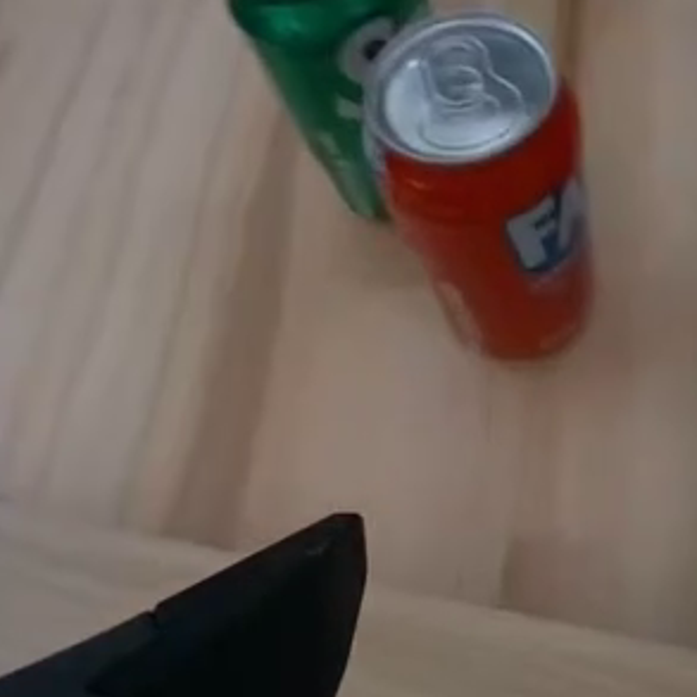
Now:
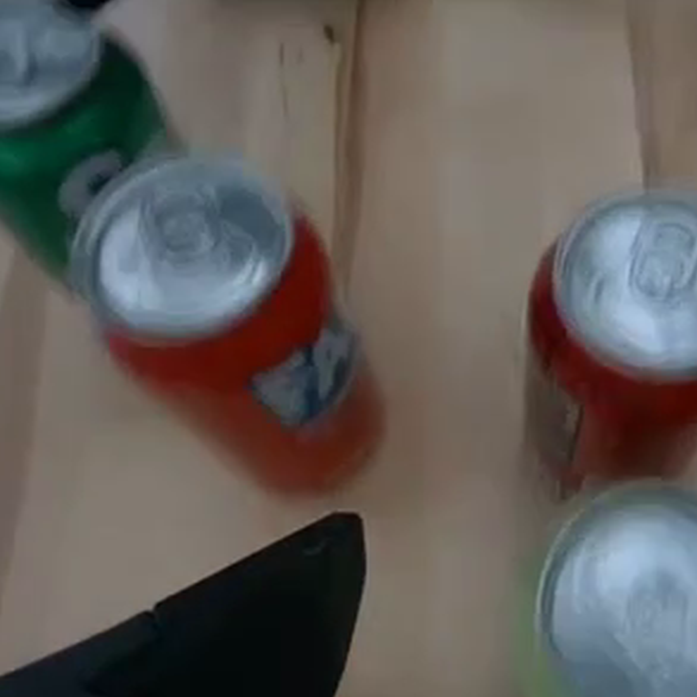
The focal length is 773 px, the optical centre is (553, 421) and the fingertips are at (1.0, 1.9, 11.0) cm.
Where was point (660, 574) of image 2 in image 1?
out of view
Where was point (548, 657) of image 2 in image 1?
out of view
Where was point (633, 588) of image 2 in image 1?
out of view
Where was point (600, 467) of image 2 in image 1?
out of view
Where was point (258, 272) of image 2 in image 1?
[522, 117]
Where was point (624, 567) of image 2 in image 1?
out of view
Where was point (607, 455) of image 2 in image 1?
out of view
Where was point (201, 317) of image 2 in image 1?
[473, 152]
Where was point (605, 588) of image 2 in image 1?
out of view
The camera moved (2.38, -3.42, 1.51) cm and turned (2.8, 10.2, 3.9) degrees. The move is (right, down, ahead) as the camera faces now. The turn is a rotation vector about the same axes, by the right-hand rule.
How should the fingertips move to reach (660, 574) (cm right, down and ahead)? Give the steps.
In image 1: out of view, so can't triangulate
Depth by eye ≈ 17.1 cm
Right of the camera = (x − centre x) × depth / focal length = (660 − 553) × 17.1 / 773 = 2.4 cm
Down from the camera = (y − centre y) × depth / focal length = (574 − 421) × 17.1 / 773 = 3.4 cm
From the fingertips = (right, down, depth) − fingertips = (2.4, 3.4, 17.1) − (1.0, 1.9, 11.0) = (1.4, 1.5, 6.1) cm
Between the fingers? no
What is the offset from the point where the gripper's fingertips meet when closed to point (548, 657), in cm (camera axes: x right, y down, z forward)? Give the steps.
In image 1: out of view, so can't triangulate
Depth by eye ≈ 16.2 cm
Right of the camera = (x − centre x) × depth / focal length = (548 − 553) × 16.2 / 773 = -0.1 cm
Down from the camera = (y − centre y) × depth / focal length = (657 − 421) × 16.2 / 773 = 4.9 cm
From the fingertips = (right, down, depth) − fingertips = (-0.1, 4.9, 16.2) − (1.0, 1.9, 11.0) = (-1.1, 3.0, 5.2) cm
Between the fingers? no
